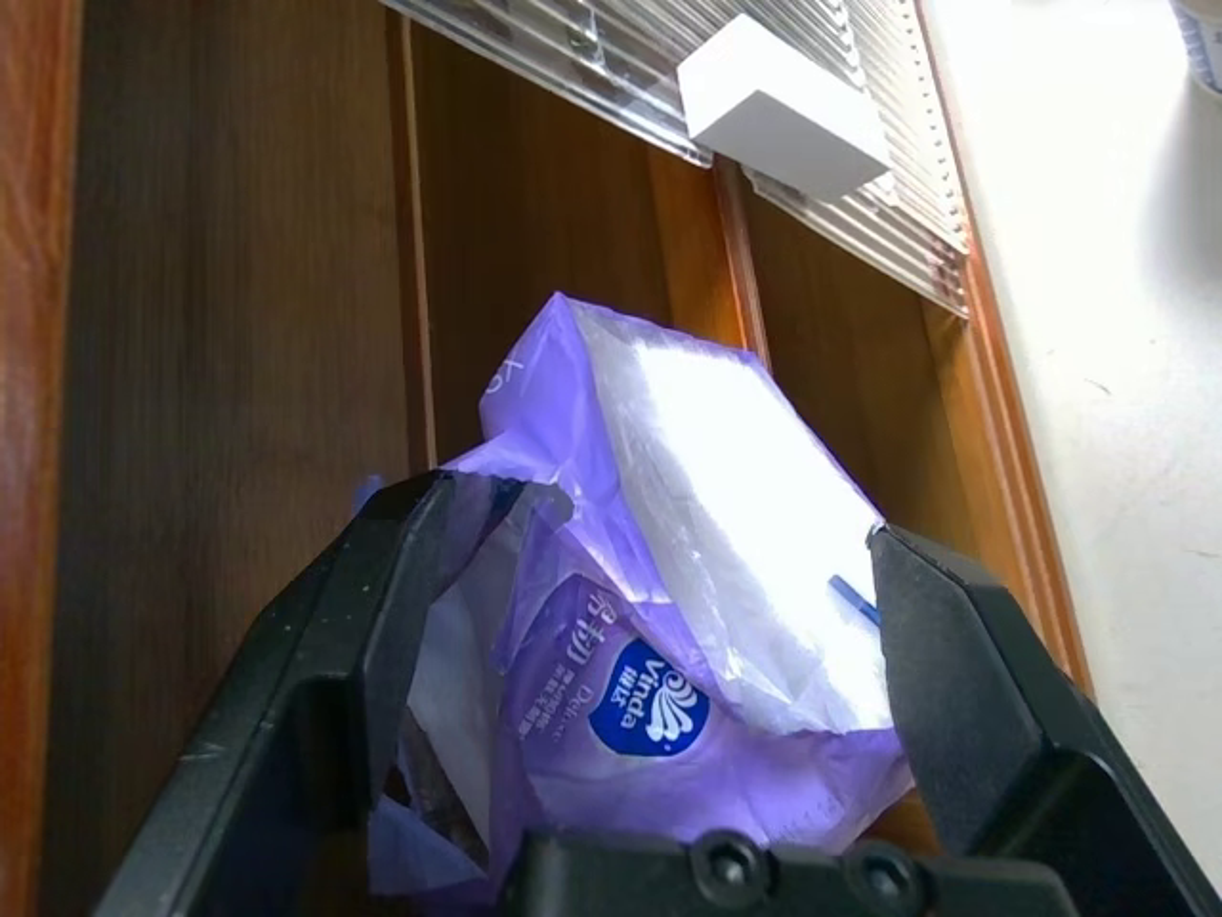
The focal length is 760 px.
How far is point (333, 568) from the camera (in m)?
0.080
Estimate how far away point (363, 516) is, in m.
0.092
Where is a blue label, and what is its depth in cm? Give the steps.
Position in the image: (652, 715)
Edges: (609, 680), (687, 748)
Apparent size = sqrt((687 - 609)^2 + (748 - 680)^2) = 103 px
Actual size: about 1.4 cm
Depth = focal length * actual size / apparent size = 760 * 1.4 / 103 = 10.3 cm
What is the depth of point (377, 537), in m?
0.085
